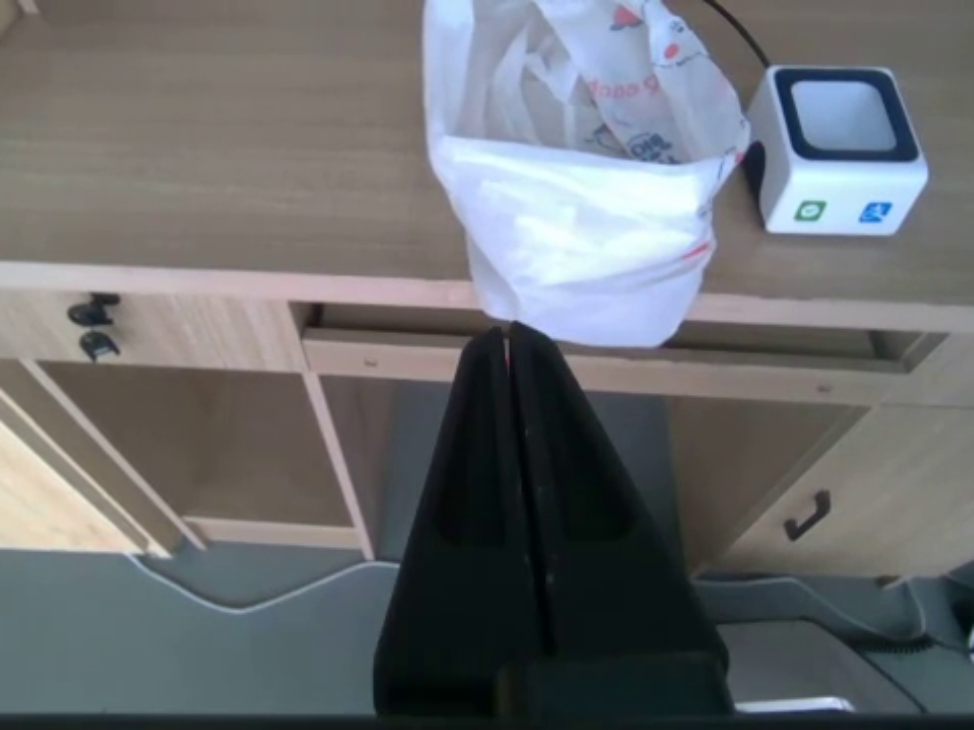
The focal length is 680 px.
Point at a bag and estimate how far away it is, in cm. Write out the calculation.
Pixel: (589, 193)
Endpoints: (435, 174), (729, 174)
Size in the image = 729 - 435 = 294 px
Actual size ≈ 17.3 cm
Depth = focal length * actual size / size in the image = 680 * 17.3 / 294 = 40.0 cm
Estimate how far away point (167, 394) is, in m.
0.918
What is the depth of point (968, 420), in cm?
60.0
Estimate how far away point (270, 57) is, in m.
0.622
